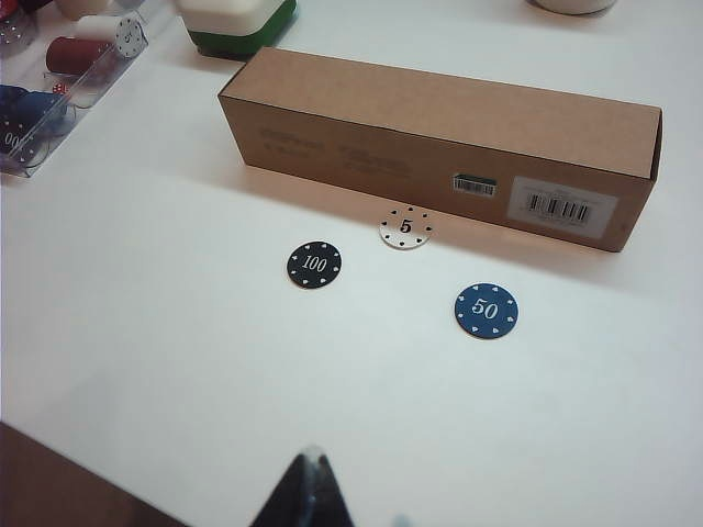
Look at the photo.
Q: I'm curious how wide the box seen at (560, 165) is.
A: 3.5 inches
Q: How wide should I open the fingers to get around the white chip seen at (406, 227)?
A: 1.4 inches
Q: how far the box seen at (560, 165) from the white chip seen at (406, 227)
A: 4.3 inches
Q: In the real world, how long is the box seen at (560, 165)?
A: 11.3 inches
Q: Camera distance of the white chip seen at (406, 227)?
A: 14.0 inches
Q: Tell me the distance between the camera and the box seen at (560, 165).
A: 11.5 inches
